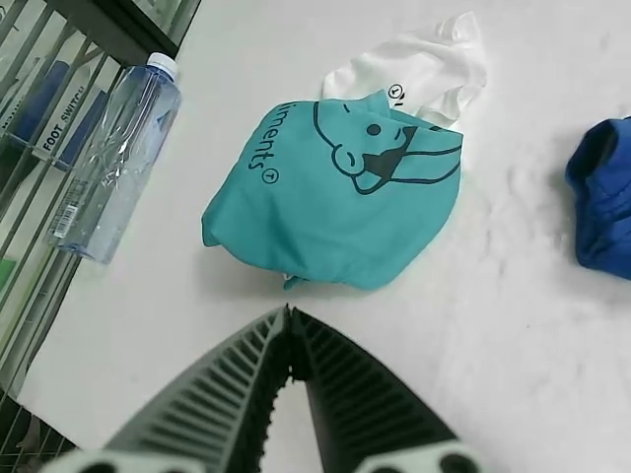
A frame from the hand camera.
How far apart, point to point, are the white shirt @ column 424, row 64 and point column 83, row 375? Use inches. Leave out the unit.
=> 16
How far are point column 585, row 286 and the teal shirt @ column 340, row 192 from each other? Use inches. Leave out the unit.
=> 6
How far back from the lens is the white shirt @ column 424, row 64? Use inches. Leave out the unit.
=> 14
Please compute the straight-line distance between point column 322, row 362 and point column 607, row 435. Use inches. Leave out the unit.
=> 8
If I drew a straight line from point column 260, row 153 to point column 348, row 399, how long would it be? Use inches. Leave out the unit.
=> 10
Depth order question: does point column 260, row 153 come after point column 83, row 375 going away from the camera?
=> No.
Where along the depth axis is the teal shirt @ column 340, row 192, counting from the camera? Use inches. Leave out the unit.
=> 12
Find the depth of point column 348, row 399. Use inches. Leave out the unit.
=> 4
